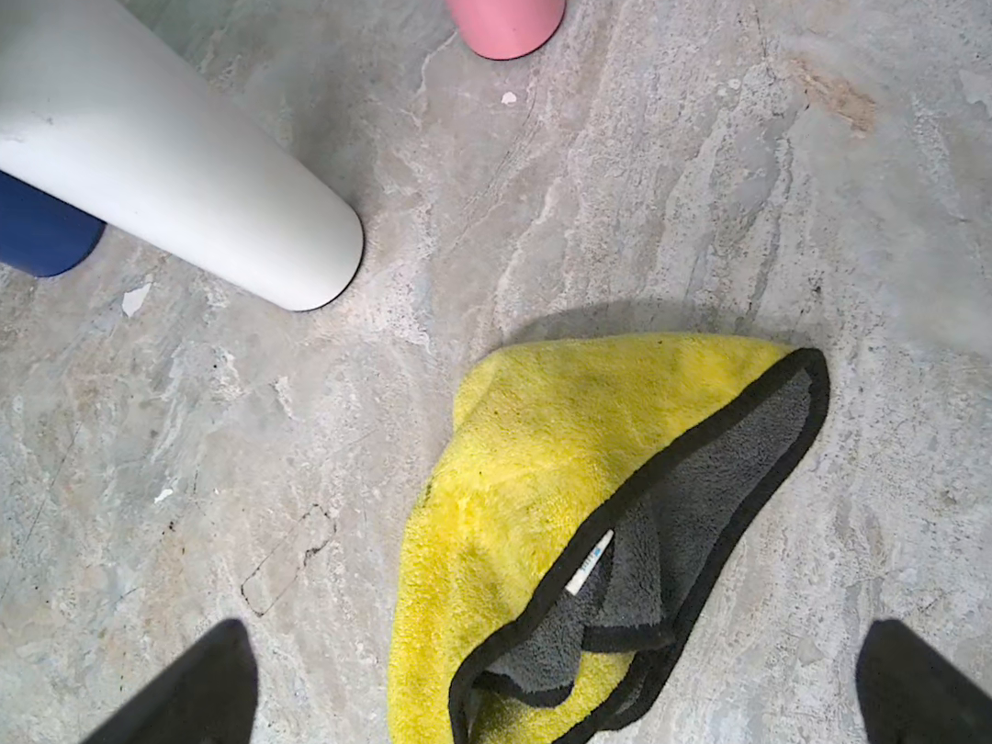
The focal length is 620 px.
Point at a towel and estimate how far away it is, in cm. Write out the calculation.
Position in the image: (625, 446)
Endpoints: (429, 478), (687, 636)
Span in pixels = sqrt((687 - 429)^2 + (636 - 478)^2) = 303 px
True span ≈ 12.4 cm
Depth = focal length * true span / span in pixels = 620 * 12.4 / 303 = 25.4 cm
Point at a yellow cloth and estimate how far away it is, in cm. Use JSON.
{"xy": [564, 412], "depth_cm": 24.9}
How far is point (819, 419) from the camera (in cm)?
27.1
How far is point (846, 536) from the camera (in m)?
0.261
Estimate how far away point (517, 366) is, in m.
0.271
